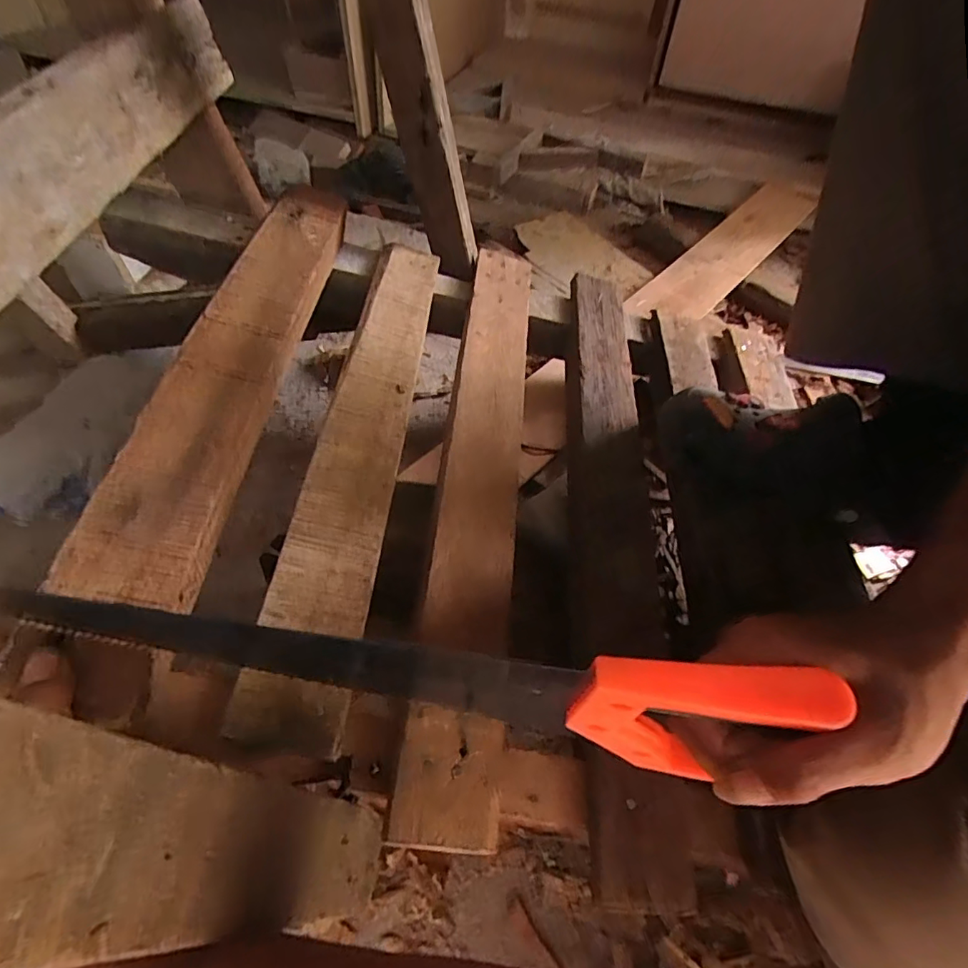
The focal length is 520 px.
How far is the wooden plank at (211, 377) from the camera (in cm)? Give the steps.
Endpoints: (339, 203), (104, 599)
Actual size ≈ 32.4 cm
Size in the image = sqrt((339 - 104)^2 + (599 - 203)^2) = 460 px
Depth = focal length * actual size / size in the image = 520 * 32.4 / 460 = 36.6 cm
